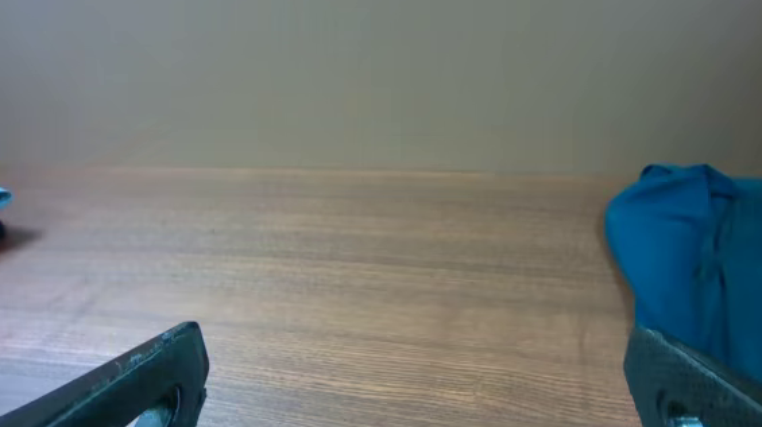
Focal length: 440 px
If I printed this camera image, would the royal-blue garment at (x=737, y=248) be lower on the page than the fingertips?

no

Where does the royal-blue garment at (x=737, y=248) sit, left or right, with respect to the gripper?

right

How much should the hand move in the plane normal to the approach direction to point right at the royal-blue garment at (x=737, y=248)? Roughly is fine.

right: 28 centimetres, down: 14 centimetres

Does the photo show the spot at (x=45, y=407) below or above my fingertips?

below

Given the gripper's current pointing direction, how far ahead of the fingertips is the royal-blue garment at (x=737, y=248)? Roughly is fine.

about 26 centimetres

